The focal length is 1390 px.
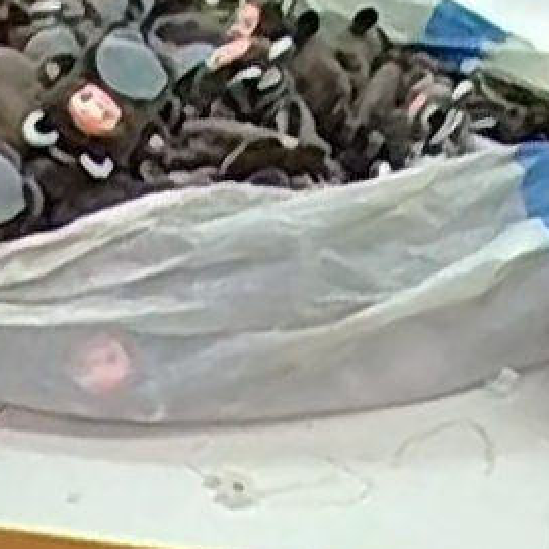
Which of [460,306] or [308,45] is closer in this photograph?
[460,306]

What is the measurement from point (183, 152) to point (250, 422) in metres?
0.324

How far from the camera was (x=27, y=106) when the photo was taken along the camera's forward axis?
1.558 meters

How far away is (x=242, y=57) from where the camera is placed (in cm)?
167.1

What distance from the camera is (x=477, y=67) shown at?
184.4 centimetres

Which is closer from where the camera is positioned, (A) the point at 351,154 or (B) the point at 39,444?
(B) the point at 39,444

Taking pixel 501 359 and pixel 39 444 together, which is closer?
pixel 39 444

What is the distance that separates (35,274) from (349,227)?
0.319m

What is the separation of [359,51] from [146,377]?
0.663 metres

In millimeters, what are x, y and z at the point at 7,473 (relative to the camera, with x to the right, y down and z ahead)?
(-258, 191, 1326)

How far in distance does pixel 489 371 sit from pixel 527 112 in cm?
41.2

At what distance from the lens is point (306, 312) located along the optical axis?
1431 millimetres

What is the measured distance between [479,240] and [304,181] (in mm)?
193

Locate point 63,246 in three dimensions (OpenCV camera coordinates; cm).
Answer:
(-21.1, -2.8, 138.8)

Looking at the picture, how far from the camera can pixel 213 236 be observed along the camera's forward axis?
1.373m

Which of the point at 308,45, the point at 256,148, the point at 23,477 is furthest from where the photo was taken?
the point at 308,45

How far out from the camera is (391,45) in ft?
6.448

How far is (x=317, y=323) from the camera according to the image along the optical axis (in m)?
1.445

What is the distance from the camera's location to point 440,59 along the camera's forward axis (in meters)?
1.912

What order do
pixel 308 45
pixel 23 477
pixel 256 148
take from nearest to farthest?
1. pixel 23 477
2. pixel 256 148
3. pixel 308 45

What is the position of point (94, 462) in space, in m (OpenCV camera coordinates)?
(-0.177, 0.185, 1.350)

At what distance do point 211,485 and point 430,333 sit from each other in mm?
296

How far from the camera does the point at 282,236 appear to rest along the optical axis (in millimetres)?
1375
